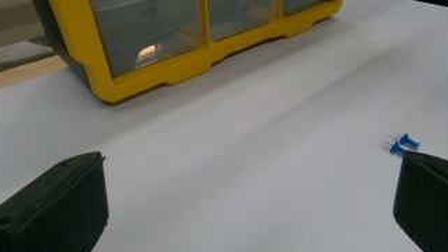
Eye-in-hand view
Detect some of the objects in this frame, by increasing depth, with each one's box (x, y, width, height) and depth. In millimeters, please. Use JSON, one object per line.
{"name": "blue push pin", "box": [383, 140, 22, 16], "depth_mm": 238}
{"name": "blue push pin", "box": [393, 132, 27, 18], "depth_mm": 242}

